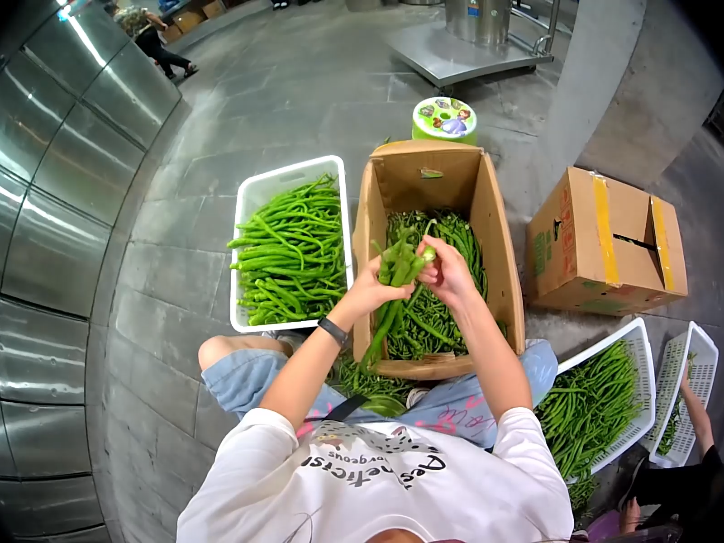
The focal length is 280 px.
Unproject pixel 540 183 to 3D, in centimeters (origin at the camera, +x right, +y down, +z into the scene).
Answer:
(72.6, -35.8, 91.4)

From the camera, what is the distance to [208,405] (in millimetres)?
1013

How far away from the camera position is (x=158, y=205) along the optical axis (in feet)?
4.608

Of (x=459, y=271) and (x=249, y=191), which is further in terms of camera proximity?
(x=249, y=191)

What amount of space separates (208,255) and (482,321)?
123.7cm

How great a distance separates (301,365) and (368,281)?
0.158 m

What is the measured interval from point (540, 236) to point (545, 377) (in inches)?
18.89

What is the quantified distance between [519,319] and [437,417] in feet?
0.875

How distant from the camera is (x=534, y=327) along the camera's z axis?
834 millimetres

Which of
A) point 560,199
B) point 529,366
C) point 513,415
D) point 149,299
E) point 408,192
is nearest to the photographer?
point 513,415

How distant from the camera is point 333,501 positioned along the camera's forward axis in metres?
0.197

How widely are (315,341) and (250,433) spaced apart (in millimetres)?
166

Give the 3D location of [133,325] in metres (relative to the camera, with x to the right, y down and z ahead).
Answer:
(-1.327, 0.308, 1.183)

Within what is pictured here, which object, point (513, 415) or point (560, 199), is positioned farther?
point (560, 199)

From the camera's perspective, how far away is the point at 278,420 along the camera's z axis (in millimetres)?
324

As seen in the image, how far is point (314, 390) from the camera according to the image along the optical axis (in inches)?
15.60

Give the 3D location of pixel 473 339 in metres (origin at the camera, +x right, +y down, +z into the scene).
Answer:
(0.170, 0.101, 0.389)

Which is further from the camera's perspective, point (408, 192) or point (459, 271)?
point (408, 192)

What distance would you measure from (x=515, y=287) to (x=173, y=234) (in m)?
1.588

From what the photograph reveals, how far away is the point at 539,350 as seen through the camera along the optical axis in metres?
0.491

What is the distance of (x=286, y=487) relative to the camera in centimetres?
21.1

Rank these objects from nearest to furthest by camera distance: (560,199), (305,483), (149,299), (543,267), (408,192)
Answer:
1. (305,483)
2. (560,199)
3. (543,267)
4. (408,192)
5. (149,299)

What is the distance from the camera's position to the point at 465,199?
874 mm
